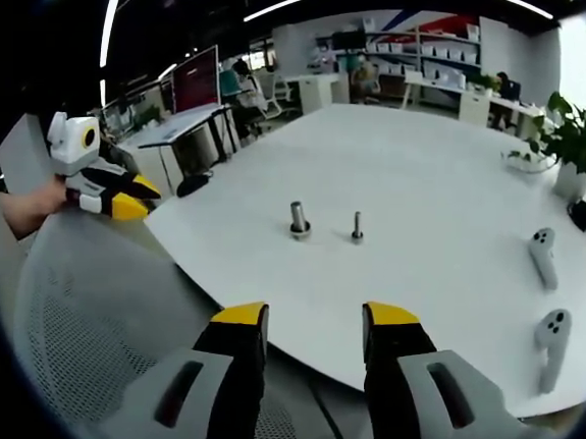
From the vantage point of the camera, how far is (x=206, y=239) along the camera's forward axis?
423mm

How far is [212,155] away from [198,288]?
2.338 meters

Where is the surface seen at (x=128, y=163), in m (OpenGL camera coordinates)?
(-1.957, 0.630, -1.952)

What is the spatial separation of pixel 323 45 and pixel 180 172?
471.9cm

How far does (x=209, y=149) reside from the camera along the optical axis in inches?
90.45

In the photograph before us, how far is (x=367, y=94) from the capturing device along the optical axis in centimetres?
391.6

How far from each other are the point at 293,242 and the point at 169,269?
0.852ft

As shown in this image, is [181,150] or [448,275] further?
[181,150]

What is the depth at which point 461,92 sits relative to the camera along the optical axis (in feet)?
5.555

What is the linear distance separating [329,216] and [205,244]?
0.254 meters

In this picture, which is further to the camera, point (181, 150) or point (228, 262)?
point (181, 150)

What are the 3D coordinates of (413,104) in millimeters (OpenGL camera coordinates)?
(2693, 2600, -3834)

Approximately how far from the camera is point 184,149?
7.192 feet

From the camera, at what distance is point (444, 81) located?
6.582 feet

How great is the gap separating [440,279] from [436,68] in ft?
17.736

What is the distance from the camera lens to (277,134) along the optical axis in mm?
844

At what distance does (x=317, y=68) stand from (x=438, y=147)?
5217 mm

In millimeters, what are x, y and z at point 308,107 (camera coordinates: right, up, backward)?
(248, 1957, -3418)

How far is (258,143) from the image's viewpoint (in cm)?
80.8

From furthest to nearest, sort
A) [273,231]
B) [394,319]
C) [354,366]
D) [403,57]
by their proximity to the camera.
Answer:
[403,57], [273,231], [354,366], [394,319]

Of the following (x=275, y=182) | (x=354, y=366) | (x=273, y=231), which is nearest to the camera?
(x=354, y=366)

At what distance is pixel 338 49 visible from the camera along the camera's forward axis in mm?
3050

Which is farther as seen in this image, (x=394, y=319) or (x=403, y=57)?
(x=403, y=57)
